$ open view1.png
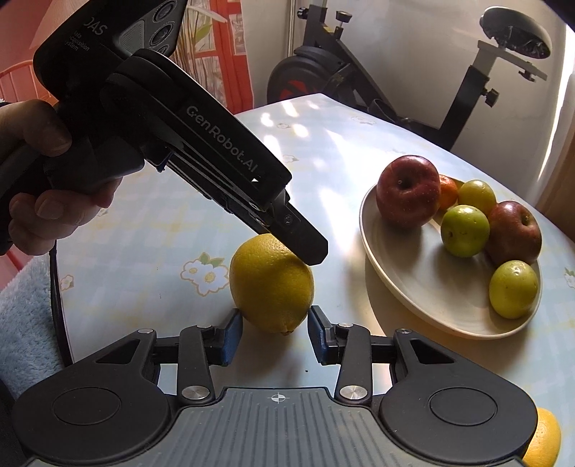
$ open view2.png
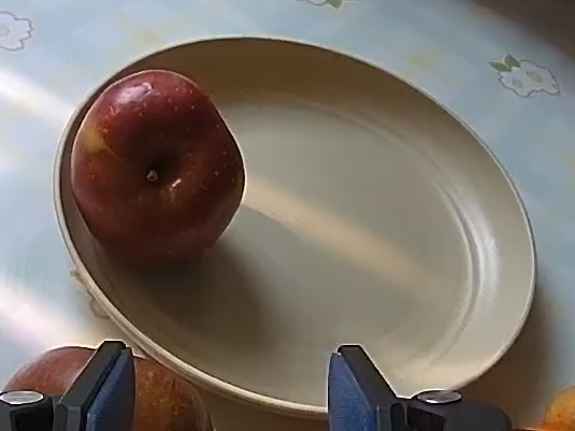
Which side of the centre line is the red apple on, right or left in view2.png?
Left.
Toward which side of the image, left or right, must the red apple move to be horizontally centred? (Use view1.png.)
Left.
